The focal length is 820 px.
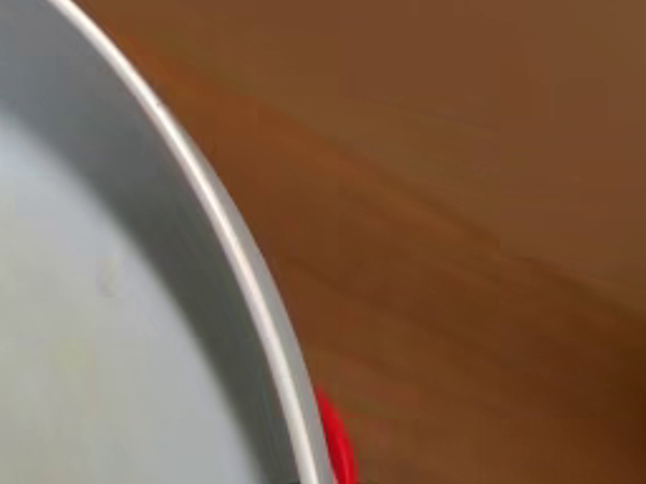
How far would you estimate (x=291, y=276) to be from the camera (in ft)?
1.338

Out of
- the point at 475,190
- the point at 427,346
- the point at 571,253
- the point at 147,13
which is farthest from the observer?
the point at 571,253

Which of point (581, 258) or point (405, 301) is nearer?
point (405, 301)

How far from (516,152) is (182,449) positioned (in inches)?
15.47

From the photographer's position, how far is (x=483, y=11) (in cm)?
39.9

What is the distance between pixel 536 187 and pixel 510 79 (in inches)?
3.55

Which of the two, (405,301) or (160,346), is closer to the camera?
(160,346)

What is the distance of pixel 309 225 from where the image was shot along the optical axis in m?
0.434

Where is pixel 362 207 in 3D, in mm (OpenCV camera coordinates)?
(23, -20, 469)

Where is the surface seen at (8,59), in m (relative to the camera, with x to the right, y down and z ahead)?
(-0.048, -0.028, 0.124)

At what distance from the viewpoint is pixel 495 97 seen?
44.2cm

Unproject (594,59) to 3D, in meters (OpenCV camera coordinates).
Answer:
(0.140, -0.095, 0.419)

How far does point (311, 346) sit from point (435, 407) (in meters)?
0.079

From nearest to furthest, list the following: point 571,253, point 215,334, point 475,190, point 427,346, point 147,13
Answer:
point 215,334 → point 147,13 → point 427,346 → point 475,190 → point 571,253

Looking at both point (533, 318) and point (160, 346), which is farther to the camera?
point (533, 318)

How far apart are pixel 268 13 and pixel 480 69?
0.114 meters

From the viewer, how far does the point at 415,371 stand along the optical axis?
42.9 cm

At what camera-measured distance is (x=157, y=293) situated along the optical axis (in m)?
0.117

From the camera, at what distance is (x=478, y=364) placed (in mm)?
465

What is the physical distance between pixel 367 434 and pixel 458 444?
0.061 m

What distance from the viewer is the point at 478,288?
1.642 ft

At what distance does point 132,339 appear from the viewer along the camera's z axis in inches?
4.63

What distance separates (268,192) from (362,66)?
83mm
